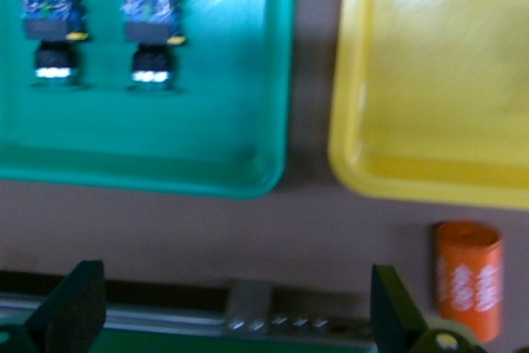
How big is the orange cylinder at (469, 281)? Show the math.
Real span ~ 7.8 cm
Endpoints: (469, 221), (469, 327)
Span in pixels = 327 - 221 = 106 px
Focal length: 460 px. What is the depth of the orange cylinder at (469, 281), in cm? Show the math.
Distance = focal length * real span / span in pixels = 460 * 7.8 / 106 = 33.8 cm
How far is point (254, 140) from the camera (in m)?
0.356
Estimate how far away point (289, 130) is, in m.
0.353
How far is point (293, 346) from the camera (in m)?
0.317
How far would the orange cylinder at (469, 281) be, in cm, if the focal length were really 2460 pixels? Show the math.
Distance = focal length * real span / span in pixels = 2460 * 7.8 / 106 = 181.0 cm
